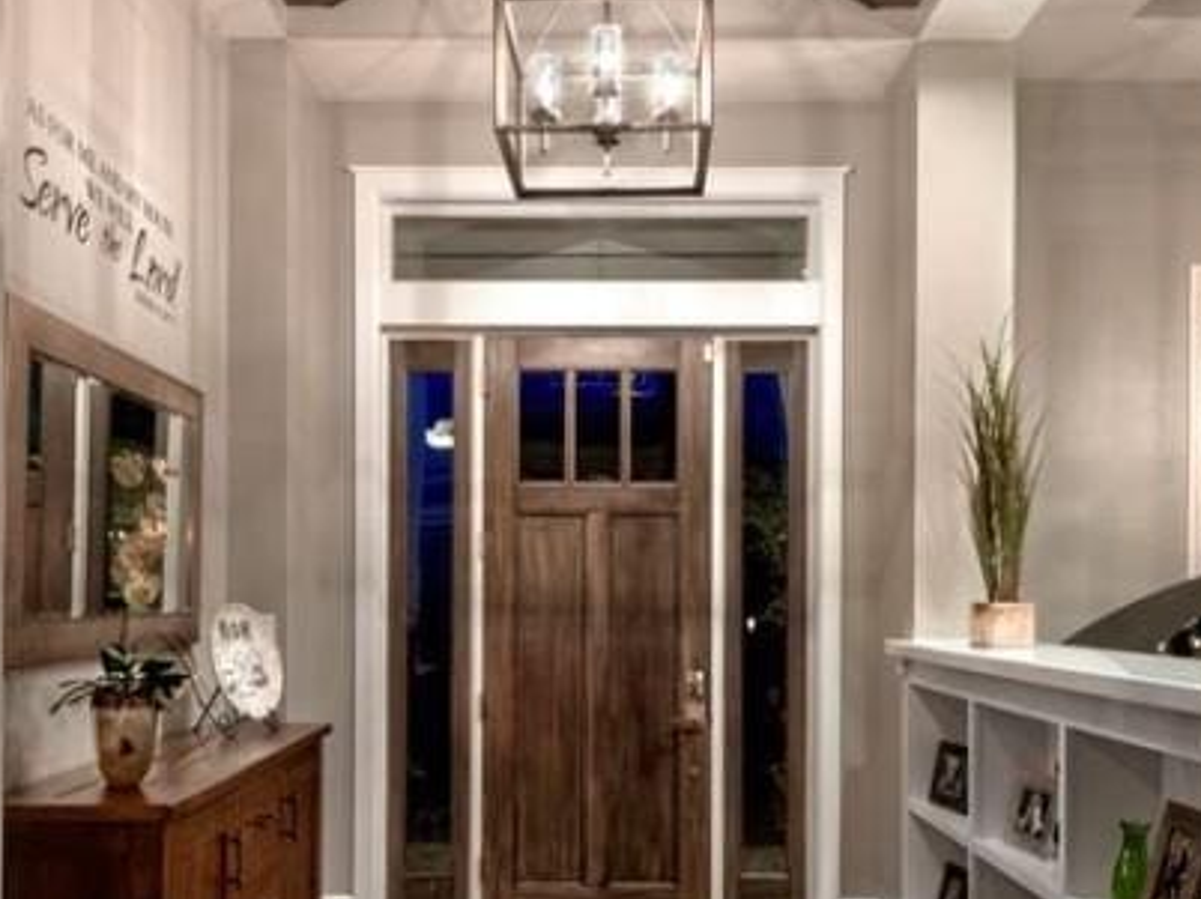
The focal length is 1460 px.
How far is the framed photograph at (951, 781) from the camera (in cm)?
444.1
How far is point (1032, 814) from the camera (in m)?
3.73
